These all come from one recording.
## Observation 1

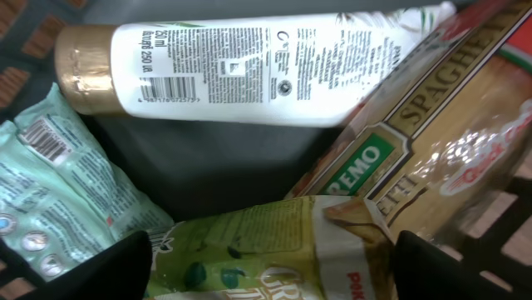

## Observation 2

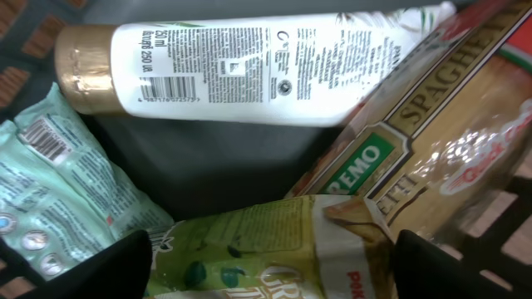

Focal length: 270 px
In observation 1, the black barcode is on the left.
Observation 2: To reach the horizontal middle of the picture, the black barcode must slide right.
